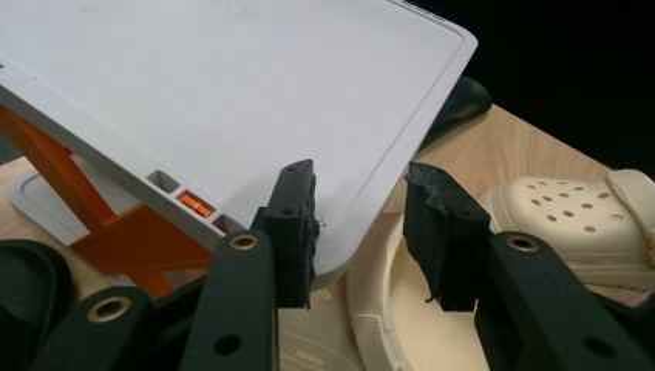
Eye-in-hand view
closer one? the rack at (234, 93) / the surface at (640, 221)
That would be the rack at (234, 93).
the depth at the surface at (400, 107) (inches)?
6.6 in from the camera.
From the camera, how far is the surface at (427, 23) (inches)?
9.8 in.
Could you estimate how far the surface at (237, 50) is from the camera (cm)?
17.0 cm.
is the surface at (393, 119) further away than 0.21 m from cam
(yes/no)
No
